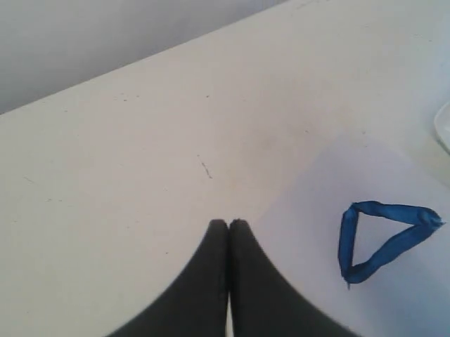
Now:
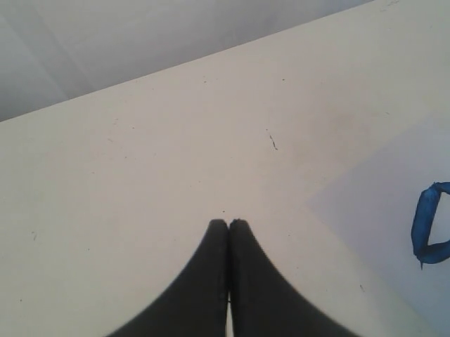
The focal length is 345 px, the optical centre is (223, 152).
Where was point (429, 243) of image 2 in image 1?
[353, 264]
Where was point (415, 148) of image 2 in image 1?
[334, 167]
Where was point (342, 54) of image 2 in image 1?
[260, 65]
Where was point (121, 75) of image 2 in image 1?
[27, 93]
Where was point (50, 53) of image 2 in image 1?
out of view
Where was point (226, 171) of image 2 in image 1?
[162, 207]
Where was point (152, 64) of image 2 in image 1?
[61, 78]
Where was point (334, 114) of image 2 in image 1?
[260, 133]
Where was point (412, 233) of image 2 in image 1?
[339, 255]
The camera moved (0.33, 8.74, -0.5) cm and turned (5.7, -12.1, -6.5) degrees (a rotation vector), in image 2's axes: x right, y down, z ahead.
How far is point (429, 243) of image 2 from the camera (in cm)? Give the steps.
Same point in image 1: (353, 264)
Lens distortion: small
With the camera's turn undone = (353, 264) rotated by (-5.7, 12.1, 6.5) degrees = (434, 339)
Shift in y = 339 − 243 = 96 px
Pixels from centre = 339 − 152 = 187 px
Depth = (focal length × move down − pixels from centre × move ahead) / shift = (345 × 8.74 − 187 × (-0.5)) / 96 = (3015.3 − (-93.5)) / 96 = 3108.8 / 96 = 32.4 cm
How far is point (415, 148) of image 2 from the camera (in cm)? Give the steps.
Same point in image 1: (334, 167)
Lens distortion: small
With the camera's turn undone = (334, 167) rotated by (-5.7, 12.1, 6.5) degrees = (419, 223)
Shift in y = 223 − 148 = 75 px
Pixels from centre = 223 − 152 = 71 px
Depth = (focal length × move down − pixels from centre × move ahead) / shift = (345 × 8.74 − 71 × (-0.5)) / 75 = (3015.3 − (-35.5)) / 75 = 3050.8 / 75 = 40.7 cm
